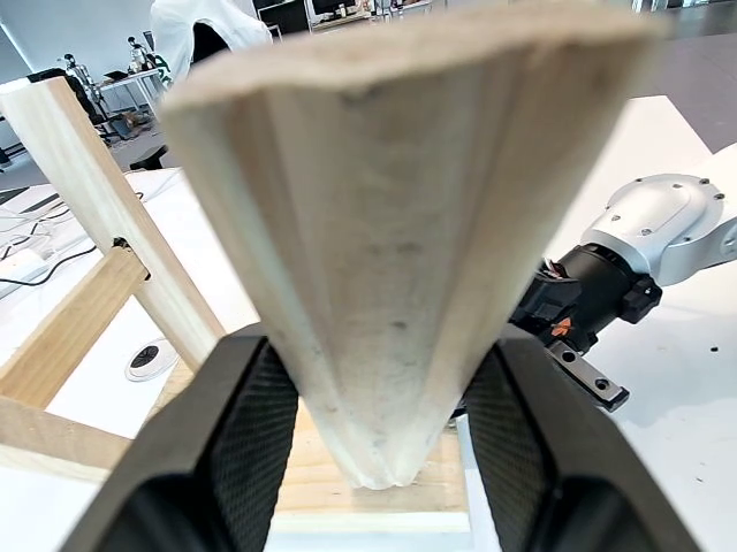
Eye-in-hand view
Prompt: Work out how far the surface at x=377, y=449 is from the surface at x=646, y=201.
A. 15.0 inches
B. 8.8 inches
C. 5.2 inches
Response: B

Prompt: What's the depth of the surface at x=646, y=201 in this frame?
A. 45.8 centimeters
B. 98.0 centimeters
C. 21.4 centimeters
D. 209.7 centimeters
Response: C

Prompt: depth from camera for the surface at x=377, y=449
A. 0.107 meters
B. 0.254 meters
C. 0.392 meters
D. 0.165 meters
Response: A

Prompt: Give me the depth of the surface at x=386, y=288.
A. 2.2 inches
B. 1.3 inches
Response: A

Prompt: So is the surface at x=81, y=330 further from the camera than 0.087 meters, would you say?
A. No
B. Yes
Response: B

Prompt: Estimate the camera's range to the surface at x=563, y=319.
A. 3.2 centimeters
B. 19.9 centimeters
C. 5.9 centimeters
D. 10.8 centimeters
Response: B

